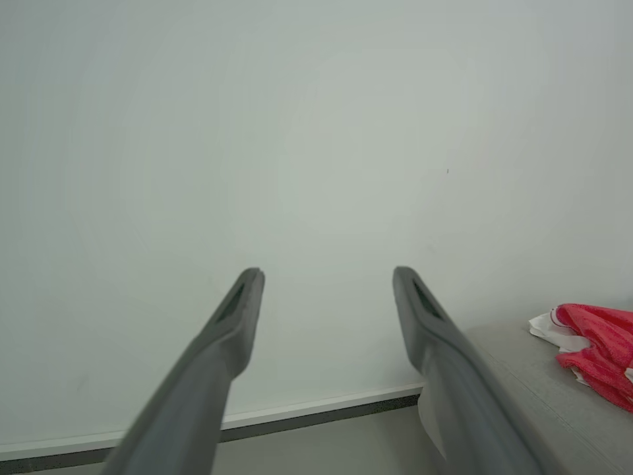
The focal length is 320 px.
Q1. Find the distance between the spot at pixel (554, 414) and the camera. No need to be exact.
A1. It's 426 mm away.

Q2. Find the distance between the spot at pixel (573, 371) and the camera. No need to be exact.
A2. It's 463 mm away.

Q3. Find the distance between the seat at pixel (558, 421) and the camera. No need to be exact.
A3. It's 418 mm away.

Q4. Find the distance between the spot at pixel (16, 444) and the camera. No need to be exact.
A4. It's 509 mm away.

